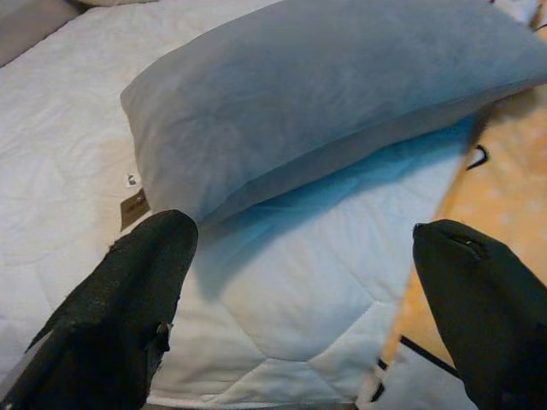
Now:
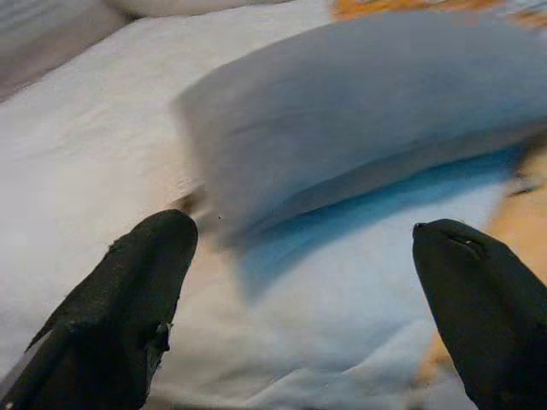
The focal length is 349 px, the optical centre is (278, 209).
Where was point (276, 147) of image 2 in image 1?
[220, 136]
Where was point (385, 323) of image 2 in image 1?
[348, 307]
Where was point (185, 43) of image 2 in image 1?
[140, 33]
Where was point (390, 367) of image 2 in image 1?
[356, 351]
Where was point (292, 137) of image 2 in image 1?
[237, 124]
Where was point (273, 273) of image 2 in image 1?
[234, 266]
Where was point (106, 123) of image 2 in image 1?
[58, 122]
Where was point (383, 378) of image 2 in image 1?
[350, 363]
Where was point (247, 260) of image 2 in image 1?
[207, 254]
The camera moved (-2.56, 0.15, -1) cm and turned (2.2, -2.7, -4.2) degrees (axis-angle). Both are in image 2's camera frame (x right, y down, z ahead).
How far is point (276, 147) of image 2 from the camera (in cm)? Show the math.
Match in image 1: (220, 136)
Lens distortion: small
Without the rotation = (220, 136) rotated by (-2.2, 2.7, 4.2) degrees = (242, 147)
Shift in x = 242 - 276 = -34 px
Pixels from centre = 242 - 278 = -36 px
Depth = (focal length × move right - pixels from centre × move ahead) / shift = (349 × (-2.56) - (-36) × (-1)) / (-34) = (-893.44 - 36) / (-34) = -929.44 / (-34) = 27.3 cm
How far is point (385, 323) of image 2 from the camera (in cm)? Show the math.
Match in image 1: (348, 307)
Lens distortion: small
Without the rotation = (348, 307) rotated by (-2.2, 2.7, 4.2) degrees = (358, 328)
Shift in x = 358 - 385 = -27 px
Pixels from centre = 358 - 278 = 80 px
Depth = (focal length × move right - pixels from centre × move ahead) / shift = (349 × (-2.56) - 80 × (-1)) / (-27) = (-893.44 - (-80)) / (-27) = -813.44 / (-27) = 30.1 cm
